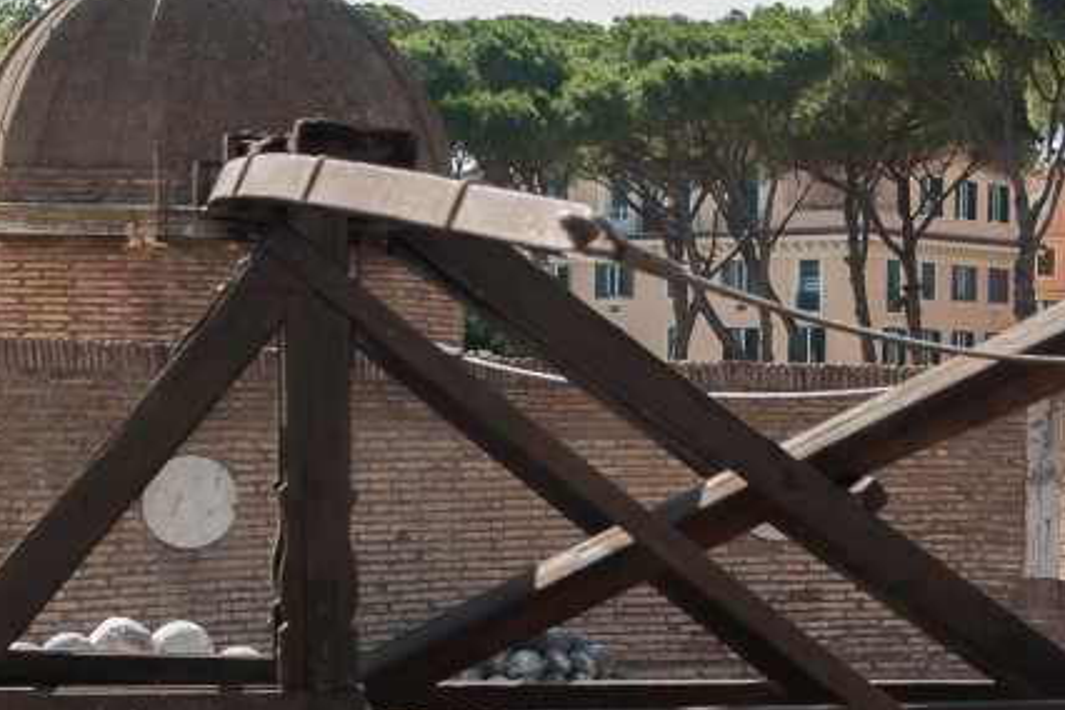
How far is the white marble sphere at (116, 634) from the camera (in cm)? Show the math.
Opposite edges: (88, 635), (152, 639)
Actual size ≈ 28.3 cm
Size in pixels = √((152 - 88)² + (639 - 635)²) = 64 px
Focal length ≈ 2350 px
Distance = focal length × actual size / size in pixels = 2350 × 28.3 / 64 = 1039.1 cm
